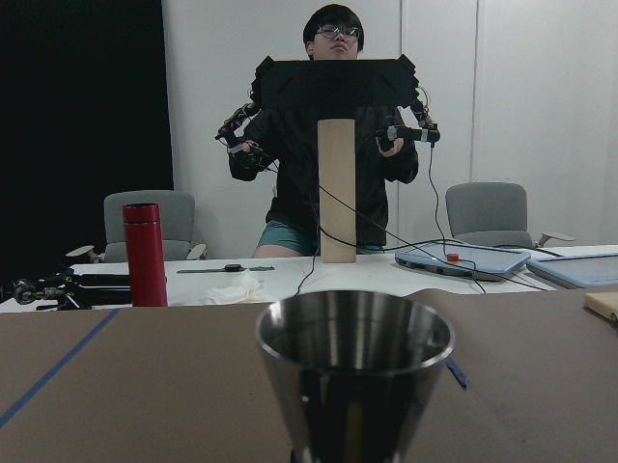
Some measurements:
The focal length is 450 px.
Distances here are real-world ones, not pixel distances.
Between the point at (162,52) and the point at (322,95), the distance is 1.38 m.
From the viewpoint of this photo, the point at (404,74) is 1.18 m away.
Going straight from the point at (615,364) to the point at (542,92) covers 2.51 m.
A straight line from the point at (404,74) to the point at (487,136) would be 1.58 m long.
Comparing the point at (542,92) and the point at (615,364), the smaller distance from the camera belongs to the point at (615,364).
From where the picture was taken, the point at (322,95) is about 1.18 m away.
